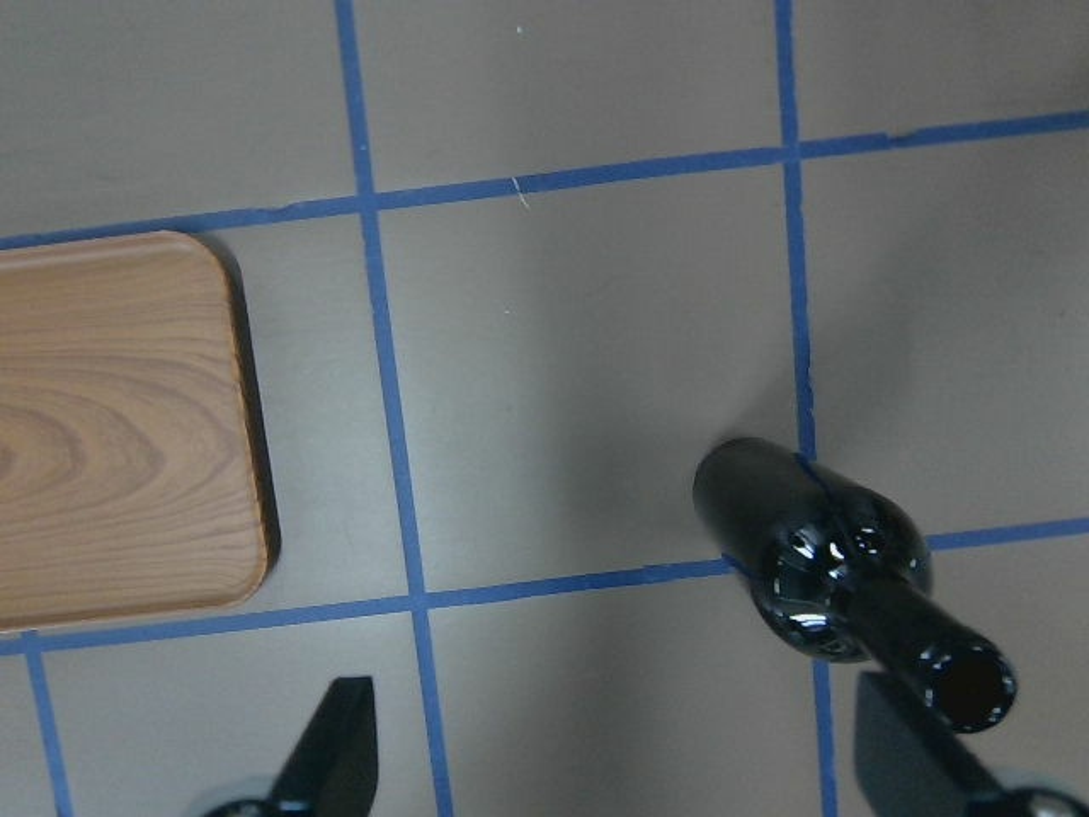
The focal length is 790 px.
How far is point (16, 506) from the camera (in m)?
0.476
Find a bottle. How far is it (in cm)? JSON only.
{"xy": [834, 562], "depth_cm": 30.3}
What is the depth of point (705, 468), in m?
0.457
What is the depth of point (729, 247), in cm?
45.4
